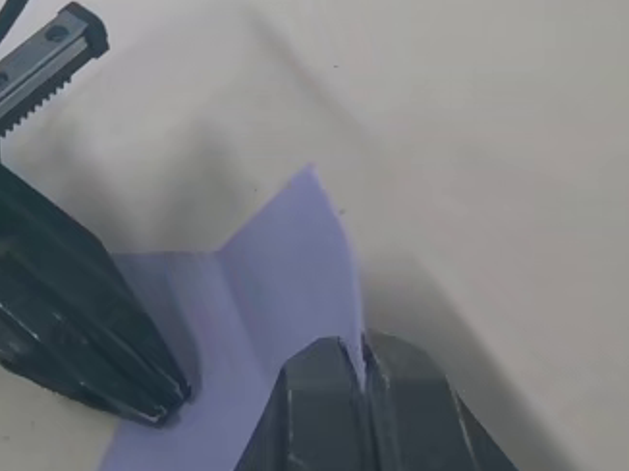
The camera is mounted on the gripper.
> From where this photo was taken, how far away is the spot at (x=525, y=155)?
about 0.135 meters
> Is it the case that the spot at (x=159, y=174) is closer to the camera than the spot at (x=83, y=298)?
no
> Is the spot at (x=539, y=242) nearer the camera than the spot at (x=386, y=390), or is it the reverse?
the spot at (x=386, y=390)
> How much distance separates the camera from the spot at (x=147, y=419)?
about 0.141 meters
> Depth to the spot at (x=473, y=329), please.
about 0.119 meters
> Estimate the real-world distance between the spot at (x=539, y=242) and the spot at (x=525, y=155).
about 0.019 meters
